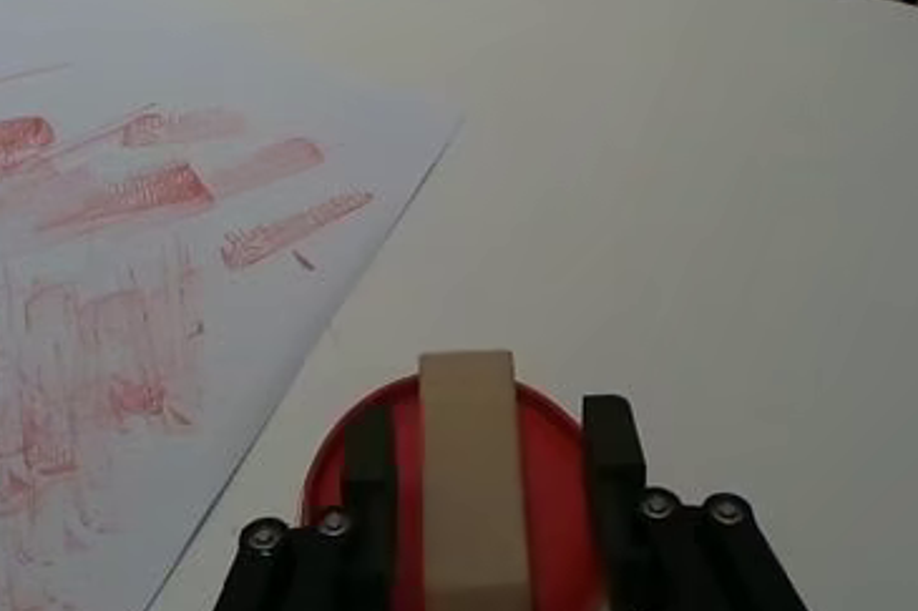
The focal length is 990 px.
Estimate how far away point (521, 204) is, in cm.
26.2
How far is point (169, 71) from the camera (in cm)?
28.5
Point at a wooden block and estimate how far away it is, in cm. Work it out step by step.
Position in the image: (471, 494)
Edges: (424, 498), (524, 492)
Size in the image = √((524 - 424)² + (498 - 492)²) = 100 px
Actual size ≈ 1.6 cm
Depth = focal length · actual size / size in the image = 990 · 1.6 / 100 = 15.8 cm
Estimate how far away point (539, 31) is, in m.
0.302
